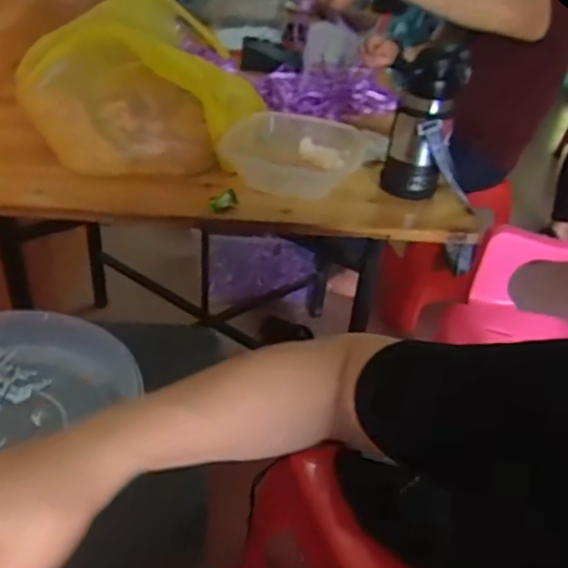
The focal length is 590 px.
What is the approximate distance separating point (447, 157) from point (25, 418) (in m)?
0.707

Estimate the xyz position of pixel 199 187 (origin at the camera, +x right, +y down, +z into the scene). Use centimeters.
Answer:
(-13.3, -15.3, 93.8)

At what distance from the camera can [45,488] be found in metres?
0.290

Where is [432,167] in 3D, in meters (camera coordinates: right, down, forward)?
(0.233, -0.182, 0.930)

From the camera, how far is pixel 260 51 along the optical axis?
4.696ft

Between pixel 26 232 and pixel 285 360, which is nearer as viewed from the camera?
pixel 285 360

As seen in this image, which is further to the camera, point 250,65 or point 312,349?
point 250,65

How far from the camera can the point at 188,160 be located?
0.936 m

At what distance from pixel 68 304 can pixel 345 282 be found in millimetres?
906

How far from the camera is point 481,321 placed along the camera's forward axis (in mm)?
1470

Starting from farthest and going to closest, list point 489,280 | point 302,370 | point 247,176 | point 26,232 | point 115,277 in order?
point 115,277
point 489,280
point 26,232
point 247,176
point 302,370

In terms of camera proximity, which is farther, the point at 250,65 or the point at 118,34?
the point at 250,65

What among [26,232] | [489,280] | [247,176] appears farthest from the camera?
[489,280]

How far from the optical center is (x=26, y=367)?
54.6 cm

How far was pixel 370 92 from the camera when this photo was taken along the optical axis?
4.290ft

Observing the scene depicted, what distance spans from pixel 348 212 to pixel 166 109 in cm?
32.0

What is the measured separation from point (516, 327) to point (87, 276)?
1221 millimetres

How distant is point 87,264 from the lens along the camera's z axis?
1.745 meters

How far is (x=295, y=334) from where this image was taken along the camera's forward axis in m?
1.865

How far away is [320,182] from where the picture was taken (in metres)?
0.886

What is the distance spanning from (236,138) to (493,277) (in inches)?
31.44

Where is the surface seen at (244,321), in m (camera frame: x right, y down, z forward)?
(-0.127, 0.121, 1.900)

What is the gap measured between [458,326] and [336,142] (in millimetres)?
661
